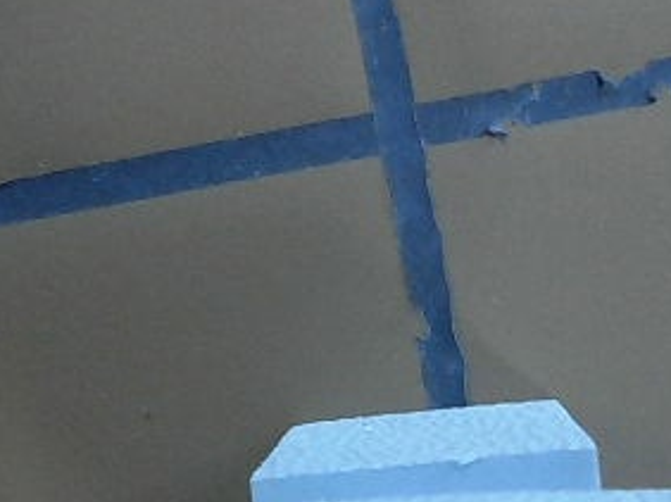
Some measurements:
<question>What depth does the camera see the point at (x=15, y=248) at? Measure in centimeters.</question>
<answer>25.3 cm.</answer>
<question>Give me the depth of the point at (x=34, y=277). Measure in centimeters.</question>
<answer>25.3 cm.</answer>
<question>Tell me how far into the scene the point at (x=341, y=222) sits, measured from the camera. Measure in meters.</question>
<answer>0.248 m.</answer>
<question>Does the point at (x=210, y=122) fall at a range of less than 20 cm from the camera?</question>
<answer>No.</answer>
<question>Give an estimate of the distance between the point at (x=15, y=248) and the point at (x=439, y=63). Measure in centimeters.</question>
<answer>10.3 cm.</answer>
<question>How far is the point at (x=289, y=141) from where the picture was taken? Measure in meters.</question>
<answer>0.249 m.</answer>
